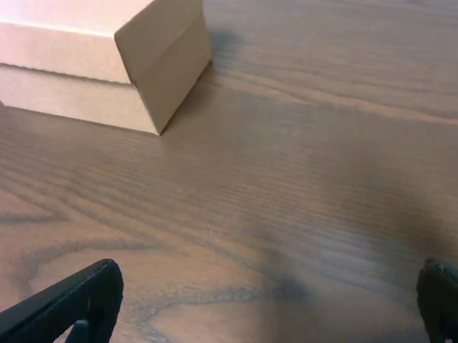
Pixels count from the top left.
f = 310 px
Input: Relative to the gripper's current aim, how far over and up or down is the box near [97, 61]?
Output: Left: 0.127 meters, up: 0.050 meters
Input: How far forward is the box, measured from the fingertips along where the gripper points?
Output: 0.172 meters
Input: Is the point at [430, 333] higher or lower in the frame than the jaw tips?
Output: Lower
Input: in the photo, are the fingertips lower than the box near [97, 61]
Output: Yes
